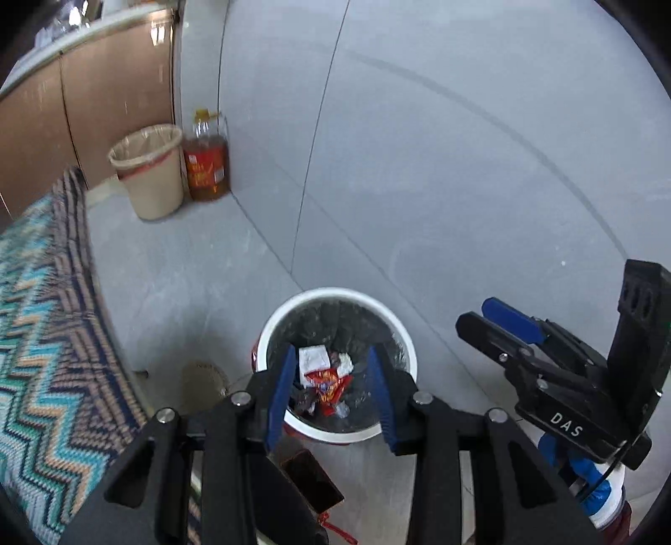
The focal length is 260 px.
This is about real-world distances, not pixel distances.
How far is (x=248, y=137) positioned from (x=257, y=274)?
1.352 ft

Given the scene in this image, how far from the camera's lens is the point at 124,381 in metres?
0.119

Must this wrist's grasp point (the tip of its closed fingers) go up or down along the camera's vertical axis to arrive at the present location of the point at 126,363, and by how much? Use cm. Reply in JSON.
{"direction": "down", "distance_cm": 2.3}

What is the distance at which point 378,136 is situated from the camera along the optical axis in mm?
318

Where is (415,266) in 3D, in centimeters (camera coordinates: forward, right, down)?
(37.6, 12.7, -2.4)

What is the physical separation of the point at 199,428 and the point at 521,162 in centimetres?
31.3

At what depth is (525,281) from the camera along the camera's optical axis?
0.238 m

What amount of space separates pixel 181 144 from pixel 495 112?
2.902 ft

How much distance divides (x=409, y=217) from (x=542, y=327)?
0.243 meters

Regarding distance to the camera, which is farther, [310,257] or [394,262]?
[310,257]

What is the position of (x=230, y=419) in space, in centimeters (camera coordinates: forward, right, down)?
(6.9, -3.2, 4.3)

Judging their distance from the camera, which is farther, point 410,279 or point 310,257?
point 310,257

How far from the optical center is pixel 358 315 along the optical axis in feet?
1.527

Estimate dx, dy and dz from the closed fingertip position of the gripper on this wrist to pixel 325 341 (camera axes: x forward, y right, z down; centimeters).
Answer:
(38.8, -1.2, 8.6)

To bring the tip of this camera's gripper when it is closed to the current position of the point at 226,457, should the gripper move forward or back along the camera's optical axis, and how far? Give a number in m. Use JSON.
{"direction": "back", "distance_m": 0.077}

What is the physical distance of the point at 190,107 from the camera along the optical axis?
0.646 meters

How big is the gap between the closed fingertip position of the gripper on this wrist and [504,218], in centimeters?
24.1

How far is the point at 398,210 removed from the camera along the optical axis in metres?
0.356

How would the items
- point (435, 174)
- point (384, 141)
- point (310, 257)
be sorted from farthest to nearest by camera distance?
point (310, 257), point (384, 141), point (435, 174)

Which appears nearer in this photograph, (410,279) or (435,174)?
(435,174)

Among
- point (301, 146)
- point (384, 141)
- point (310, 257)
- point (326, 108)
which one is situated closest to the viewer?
point (384, 141)

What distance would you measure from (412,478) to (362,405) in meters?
0.297

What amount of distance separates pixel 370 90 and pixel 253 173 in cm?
50.5

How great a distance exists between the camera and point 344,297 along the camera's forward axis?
0.444 m

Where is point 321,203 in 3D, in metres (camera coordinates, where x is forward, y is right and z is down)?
(0.498, -0.021, -0.156)

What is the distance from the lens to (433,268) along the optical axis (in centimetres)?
34.9

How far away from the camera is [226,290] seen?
69.9 cm
